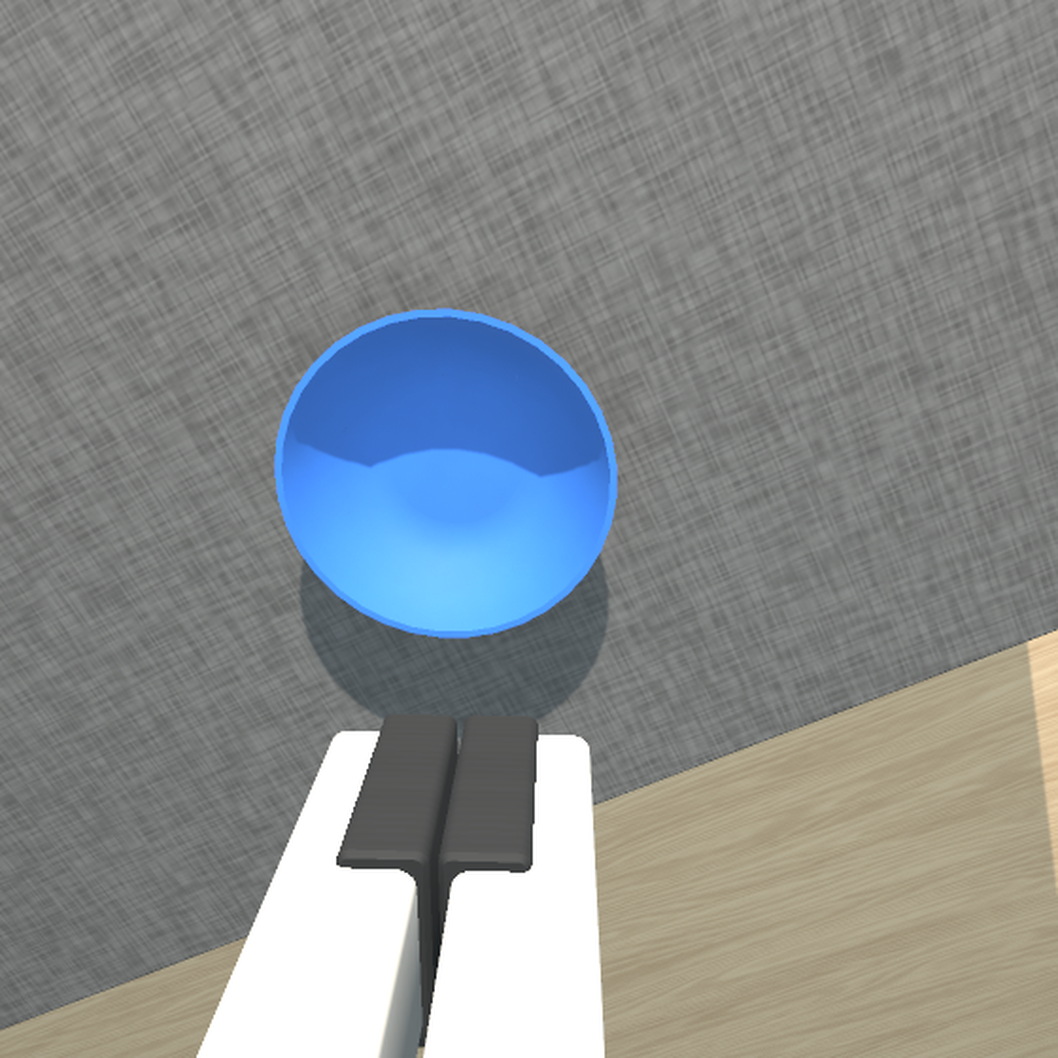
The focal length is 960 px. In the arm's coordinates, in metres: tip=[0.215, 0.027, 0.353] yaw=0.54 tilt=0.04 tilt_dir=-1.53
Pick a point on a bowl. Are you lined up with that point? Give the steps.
Bowl: at (446, 473)
Where the gripper would land: (552, 324)
Offset right in the picture ≈ -0.048 m
Offset up in the picture ≈ -0.067 m
Picture right, in the arm's axes = (cos(yaw), sin(yaw)) = (cos(0.54), sin(0.54)) = (0.858, 0.514)
Picture up, in the arm's axes = (-sin(yaw), cos(yaw)) = (-0.514, 0.858)
Move = offset right · picture right + offset up · picture up = -0.048 · (0.858, 0.514) + (-0.067) · (-0.514, 0.858) = (-0.007, -0.082) m
Goal = tip + move = (0.215, 0.027) + (-0.007, -0.082) = (0.208, -0.055) m
Distance to move = √((-0.007)² + (-0.082)²) = 0.082 m
Lined up (within 0.02 m)? 0.082 ≥ 0.02, so no
